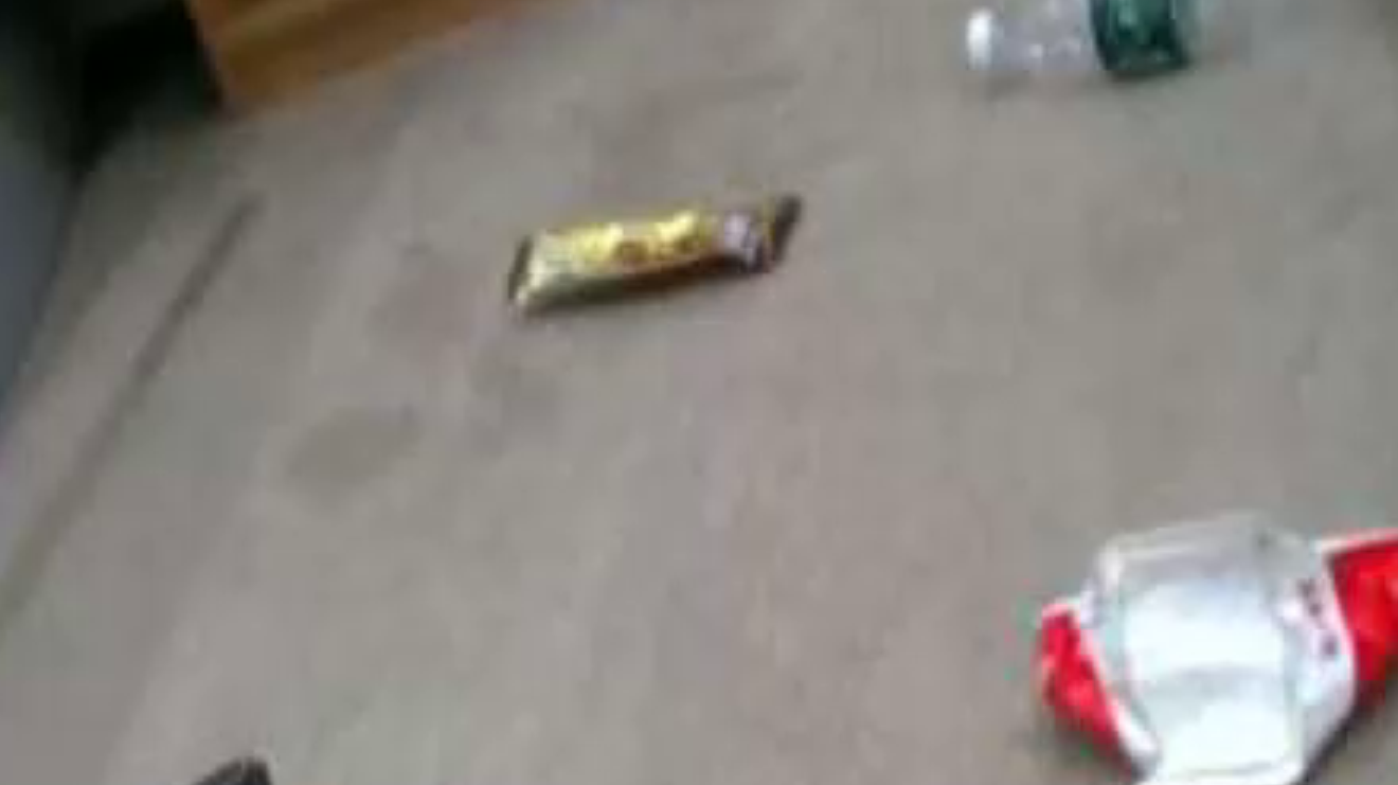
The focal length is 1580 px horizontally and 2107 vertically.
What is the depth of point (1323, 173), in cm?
86.7
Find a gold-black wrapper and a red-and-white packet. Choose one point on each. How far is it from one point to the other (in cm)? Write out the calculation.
Gold-black wrapper: pixel (649, 246), depth ≈ 105.8 cm
Red-and-white packet: pixel (1237, 653), depth ≈ 60.6 cm
Offset in the image plane ≈ 32.5 cm
Depth offset = 105.8 - 60.6 = 45.2 cm
Total distance = sqrt(offset in the image plane^2 + depth offset^2) = sqrt(32.5^2 + 45.2^2) = 55.7 cm
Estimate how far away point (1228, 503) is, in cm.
71.5
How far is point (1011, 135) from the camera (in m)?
1.026
